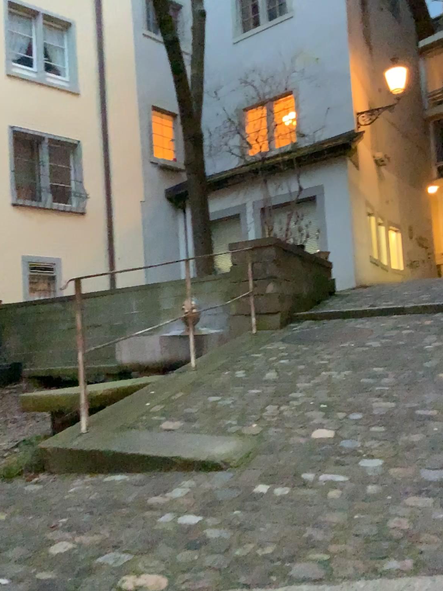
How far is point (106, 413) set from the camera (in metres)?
3.46

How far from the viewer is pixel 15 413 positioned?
4.66 metres

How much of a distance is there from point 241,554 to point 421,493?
2.33 feet

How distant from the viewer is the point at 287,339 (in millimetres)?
4831

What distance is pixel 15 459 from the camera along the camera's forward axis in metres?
3.00

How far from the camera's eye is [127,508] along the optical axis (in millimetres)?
2202

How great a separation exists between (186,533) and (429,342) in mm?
2777

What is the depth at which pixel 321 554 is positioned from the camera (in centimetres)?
172

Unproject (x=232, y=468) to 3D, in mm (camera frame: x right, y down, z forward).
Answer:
(47, 714, 2495)

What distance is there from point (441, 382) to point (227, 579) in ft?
6.87

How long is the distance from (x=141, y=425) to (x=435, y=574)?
6.09 ft

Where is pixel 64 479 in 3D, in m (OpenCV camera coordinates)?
(-0.68, 0.80, 2.63)

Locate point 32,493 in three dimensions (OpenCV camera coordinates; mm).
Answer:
(-772, 812, 2469)

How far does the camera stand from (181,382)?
12.9 feet

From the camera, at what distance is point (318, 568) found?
1638 mm

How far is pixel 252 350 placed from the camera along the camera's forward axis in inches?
181

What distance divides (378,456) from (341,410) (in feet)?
2.01
